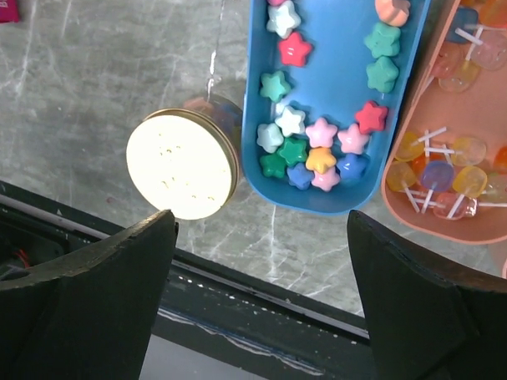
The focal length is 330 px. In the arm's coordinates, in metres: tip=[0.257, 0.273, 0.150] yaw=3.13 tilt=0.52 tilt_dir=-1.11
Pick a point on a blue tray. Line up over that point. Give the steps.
Blue tray: at (338, 16)
Spot straight below the gripper: (306, 140)
Gap right in the image ≈ 0.018 m
Gap up in the image ≈ 0.087 m
Image right, in the arm's axes = (cos(yaw), sin(yaw)) = (cos(3.13), sin(3.13)) = (-1.000, 0.012)
Image up, in the arm's axes = (-sin(yaw), cos(yaw)) = (-0.012, -1.000)
Move = gap right × image right + gap up × image up = 0.018 × (-1.000, 0.012) + 0.087 × (-0.012, -1.000) = (-0.019, -0.087) m
Target = tip + move = (0.257, 0.273) + (-0.019, -0.087) = (0.238, 0.186) m
Distance to move = √((-0.019)² + (-0.087)²) = 0.089 m
Lined up to begin with (within 0.02 m)? 0.089 ≥ 0.02, so no
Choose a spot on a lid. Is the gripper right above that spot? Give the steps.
Lid: at (179, 166)
Spot straight below the gripper: (306, 140)
Gap right in the image ≈ -0.082 m
Gap up in the image ≈ -0.010 m
Image right, in the arm's axes = (cos(yaw), sin(yaw)) = (cos(3.13), sin(3.13)) = (-1.000, 0.012)
Image up, in the arm's axes = (-sin(yaw), cos(yaw)) = (-0.012, -1.000)
Move = gap right × image right + gap up × image up = -0.082 × (-1.000, 0.012) + (-0.010) × (-0.012, -1.000) = (0.082, 0.009) m
Target = tip + move = (0.257, 0.273) + (0.082, 0.009) = (0.339, 0.282) m
Distance to move = √(0.082² + 0.009²) = 0.082 m
Lined up (within 0.02 m)? 0.082 ≥ 0.02, so no
